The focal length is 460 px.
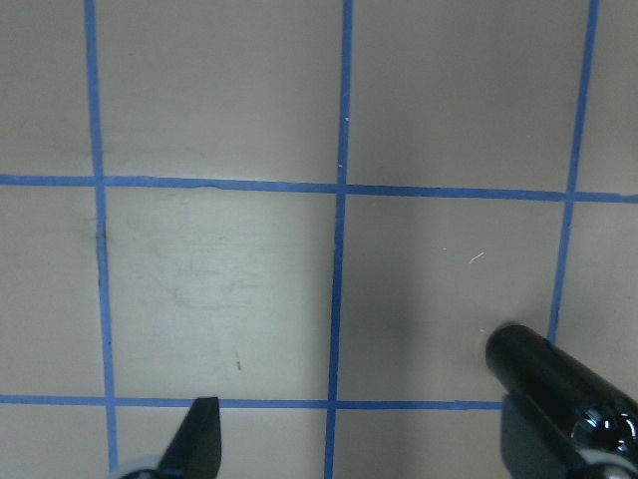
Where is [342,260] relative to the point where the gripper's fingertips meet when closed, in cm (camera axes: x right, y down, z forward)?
(0.8, -3.5, 32.3)

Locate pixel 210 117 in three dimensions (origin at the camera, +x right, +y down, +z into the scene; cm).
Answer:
(-11.0, -11.8, 45.0)

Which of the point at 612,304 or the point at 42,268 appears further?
the point at 612,304

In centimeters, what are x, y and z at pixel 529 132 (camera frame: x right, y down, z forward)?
(21.0, -10.8, 46.8)

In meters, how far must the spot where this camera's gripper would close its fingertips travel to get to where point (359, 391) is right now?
0.37

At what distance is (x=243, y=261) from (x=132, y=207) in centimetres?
12.4

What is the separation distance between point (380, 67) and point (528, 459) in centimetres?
39.5

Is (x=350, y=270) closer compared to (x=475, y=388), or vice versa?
(x=350, y=270)

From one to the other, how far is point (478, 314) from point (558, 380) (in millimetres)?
123

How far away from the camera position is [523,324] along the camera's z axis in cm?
50.6

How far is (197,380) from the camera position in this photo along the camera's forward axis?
49.9 centimetres

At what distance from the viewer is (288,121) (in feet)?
1.49

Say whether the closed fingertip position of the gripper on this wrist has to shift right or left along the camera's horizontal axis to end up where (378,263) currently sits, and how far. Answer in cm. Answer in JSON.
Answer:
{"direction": "right", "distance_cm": 4.6}

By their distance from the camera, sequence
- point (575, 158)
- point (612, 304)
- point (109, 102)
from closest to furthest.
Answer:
point (109, 102), point (575, 158), point (612, 304)

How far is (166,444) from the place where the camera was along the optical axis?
20.11 inches

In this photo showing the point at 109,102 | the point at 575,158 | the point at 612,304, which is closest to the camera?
the point at 109,102

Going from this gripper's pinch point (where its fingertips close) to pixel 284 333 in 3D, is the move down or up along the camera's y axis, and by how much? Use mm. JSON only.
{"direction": "down", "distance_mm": 43}

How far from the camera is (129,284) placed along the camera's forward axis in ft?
1.56

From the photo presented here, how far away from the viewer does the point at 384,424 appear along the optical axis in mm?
520

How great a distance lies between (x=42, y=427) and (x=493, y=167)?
1.827 feet

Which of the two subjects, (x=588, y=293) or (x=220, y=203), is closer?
(x=220, y=203)

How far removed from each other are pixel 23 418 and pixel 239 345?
24.9 cm

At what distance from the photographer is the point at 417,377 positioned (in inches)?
20.13

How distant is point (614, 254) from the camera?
19.55 inches

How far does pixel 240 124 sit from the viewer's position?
453 mm

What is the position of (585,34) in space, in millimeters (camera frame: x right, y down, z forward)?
(259, -202, 453)

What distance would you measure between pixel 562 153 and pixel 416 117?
158 millimetres
